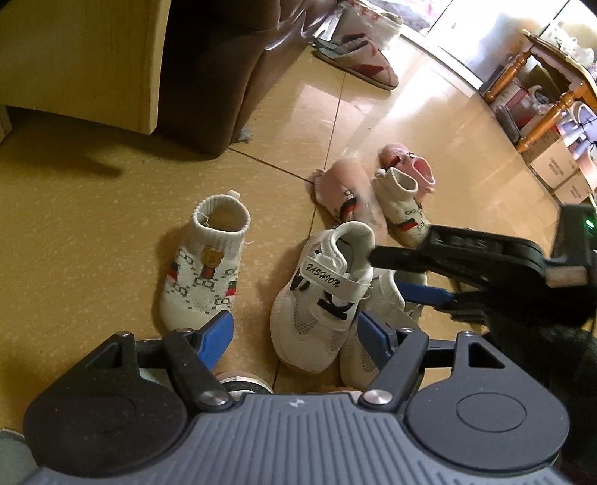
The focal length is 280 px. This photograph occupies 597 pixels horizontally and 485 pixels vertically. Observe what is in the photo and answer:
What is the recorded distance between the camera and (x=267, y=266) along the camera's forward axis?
11.49 inches

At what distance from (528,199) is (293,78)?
1.039 metres

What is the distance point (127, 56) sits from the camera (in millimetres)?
151

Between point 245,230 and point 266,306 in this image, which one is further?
point 266,306

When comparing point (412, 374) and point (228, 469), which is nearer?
point (228, 469)

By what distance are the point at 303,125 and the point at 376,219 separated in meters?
0.211

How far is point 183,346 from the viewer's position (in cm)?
8.5

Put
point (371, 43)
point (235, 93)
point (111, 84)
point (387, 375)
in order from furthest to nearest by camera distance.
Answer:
point (371, 43) > point (235, 93) > point (111, 84) > point (387, 375)

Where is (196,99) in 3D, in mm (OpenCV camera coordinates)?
(-104, -156, 249)

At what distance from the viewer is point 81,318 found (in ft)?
0.637

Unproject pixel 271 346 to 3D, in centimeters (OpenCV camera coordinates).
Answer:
(-2.4, 9.2, 25.6)

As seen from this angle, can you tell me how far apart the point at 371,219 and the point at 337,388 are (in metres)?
0.195

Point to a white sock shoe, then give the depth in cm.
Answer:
(203, 275), 22.0 cm

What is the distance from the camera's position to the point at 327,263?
0.235m

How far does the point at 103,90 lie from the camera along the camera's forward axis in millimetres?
177

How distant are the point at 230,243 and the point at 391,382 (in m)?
0.178

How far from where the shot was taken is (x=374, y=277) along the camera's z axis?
0.814 feet

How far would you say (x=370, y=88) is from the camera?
24.49 inches
